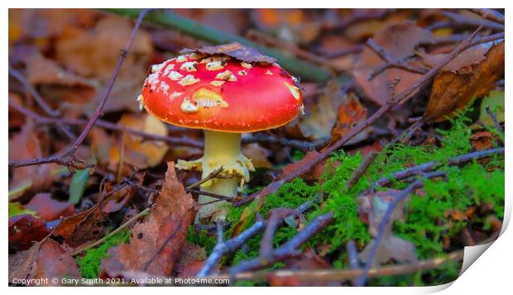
Where along the depth axis is the green plant stalk at (227, 38), counting from the camera in cm? 73.6 cm
How much is the distance from the bare branch at (97, 113) to the thin twig at (344, 272) in cm? 21.4 cm
How far is the green plant stalk at (227, 38) away from the fly agaric mushroom at (222, 109) in cm? 29.6 cm
